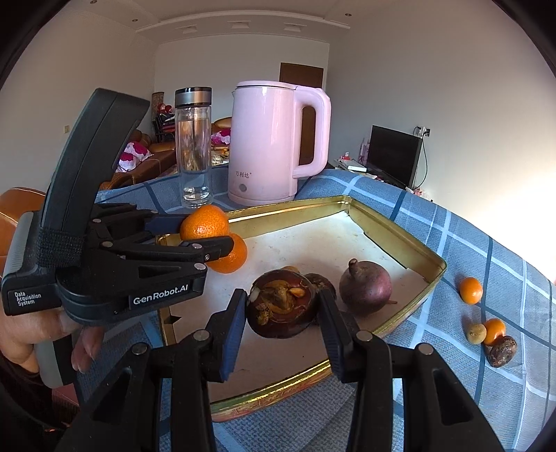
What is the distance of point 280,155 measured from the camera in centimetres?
34.7

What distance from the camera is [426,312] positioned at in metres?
0.20

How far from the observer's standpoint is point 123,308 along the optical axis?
0.239 feet

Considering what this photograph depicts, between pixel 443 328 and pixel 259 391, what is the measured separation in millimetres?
215

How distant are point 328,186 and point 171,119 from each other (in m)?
3.96

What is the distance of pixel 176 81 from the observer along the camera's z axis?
302.0 centimetres

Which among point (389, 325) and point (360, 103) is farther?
point (360, 103)

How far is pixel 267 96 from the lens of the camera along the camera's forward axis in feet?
0.95

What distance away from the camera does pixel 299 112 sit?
32.2 centimetres

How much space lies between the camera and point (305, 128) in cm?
383.6

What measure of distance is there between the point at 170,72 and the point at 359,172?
4.12 m

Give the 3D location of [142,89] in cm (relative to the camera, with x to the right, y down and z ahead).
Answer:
(-261.4, -284.0, 264.4)

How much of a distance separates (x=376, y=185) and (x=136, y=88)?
4.39 meters

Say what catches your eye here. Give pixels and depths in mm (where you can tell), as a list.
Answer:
- gold-rimmed tray (400,240): 257 mm
- dark brown mangosteen (280,303): 103 mm
- purple fruit (366,285): 171 mm
- checked cloth (480,250)

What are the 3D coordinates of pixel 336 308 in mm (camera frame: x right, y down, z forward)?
(26, 32, 94)

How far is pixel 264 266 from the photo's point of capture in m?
0.24

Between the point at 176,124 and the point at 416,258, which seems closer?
the point at 416,258

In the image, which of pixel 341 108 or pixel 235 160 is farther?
pixel 341 108
